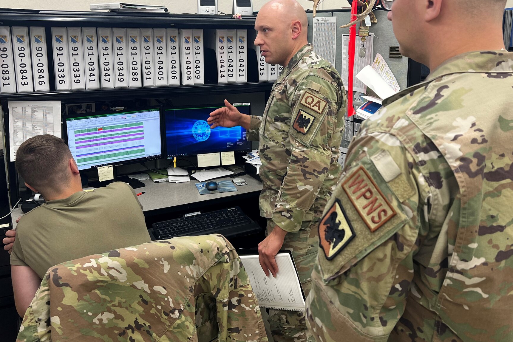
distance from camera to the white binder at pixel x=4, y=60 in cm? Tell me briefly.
I'd say 234 cm.

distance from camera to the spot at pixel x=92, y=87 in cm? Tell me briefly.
I'd say 252 cm.

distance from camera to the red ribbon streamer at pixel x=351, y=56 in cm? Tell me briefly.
I'd say 252 cm.

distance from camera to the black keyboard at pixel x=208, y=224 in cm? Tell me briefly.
I'd say 249 cm.

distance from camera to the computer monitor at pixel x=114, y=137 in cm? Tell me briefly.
I'd say 266 cm.

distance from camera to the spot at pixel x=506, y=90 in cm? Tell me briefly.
I'd say 122 cm.

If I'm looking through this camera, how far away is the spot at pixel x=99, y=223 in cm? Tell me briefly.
Somewhere near 189 cm.

